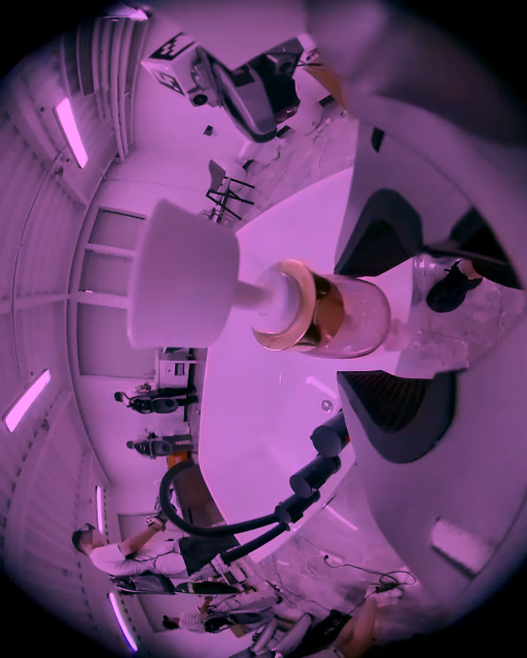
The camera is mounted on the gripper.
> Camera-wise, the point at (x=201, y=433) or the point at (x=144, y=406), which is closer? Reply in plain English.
The point at (x=201, y=433) sits closer.
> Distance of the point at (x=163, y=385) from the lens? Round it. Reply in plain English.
Roughly 265 cm.
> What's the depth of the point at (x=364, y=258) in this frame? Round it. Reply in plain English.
Maybe 7 cm.
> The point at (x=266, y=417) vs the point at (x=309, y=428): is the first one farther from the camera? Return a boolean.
true
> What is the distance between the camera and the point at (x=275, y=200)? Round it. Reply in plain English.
Depth: 155 cm.
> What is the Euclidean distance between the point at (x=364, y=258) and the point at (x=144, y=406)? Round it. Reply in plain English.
338 cm or so.
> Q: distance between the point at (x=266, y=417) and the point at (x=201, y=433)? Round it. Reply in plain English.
About 42 cm apart.
